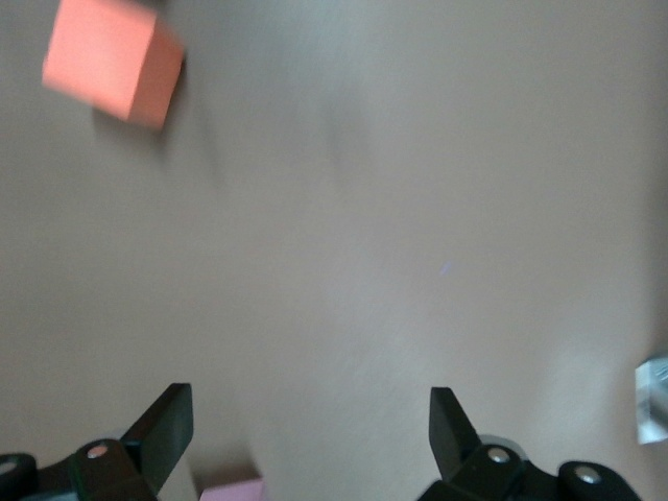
Prompt: What is the fingertip distance to the loose orange block @ 114,68?
Response: About 0.250 m

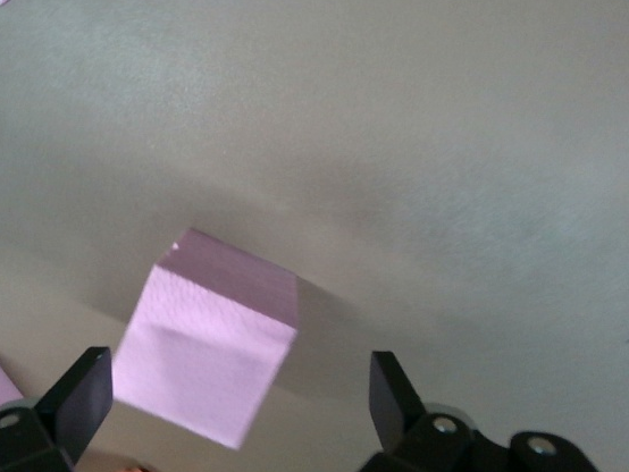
Prompt: What is the fingertip distance to the loose pink block @ 208,353?
Response: About 0.017 m

